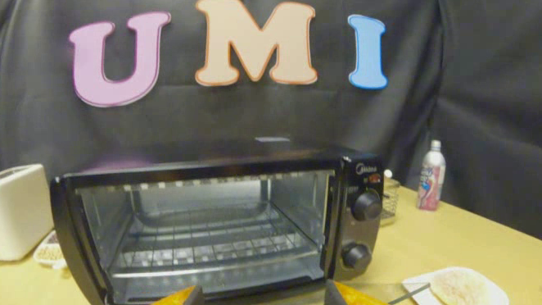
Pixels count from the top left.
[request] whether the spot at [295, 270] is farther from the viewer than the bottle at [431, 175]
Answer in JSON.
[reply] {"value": false}
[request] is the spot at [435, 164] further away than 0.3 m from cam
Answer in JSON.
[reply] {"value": true}
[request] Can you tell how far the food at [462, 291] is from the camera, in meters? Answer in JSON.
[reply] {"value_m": 0.241}
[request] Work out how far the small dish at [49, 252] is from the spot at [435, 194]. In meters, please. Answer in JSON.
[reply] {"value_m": 0.843}
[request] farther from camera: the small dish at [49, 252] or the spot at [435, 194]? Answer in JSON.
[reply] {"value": "spot at [435, 194]"}
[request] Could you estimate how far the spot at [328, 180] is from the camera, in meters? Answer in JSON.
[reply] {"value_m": 0.275}
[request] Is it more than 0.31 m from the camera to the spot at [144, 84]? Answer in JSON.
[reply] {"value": true}
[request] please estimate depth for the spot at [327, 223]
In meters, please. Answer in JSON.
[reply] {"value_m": 0.280}
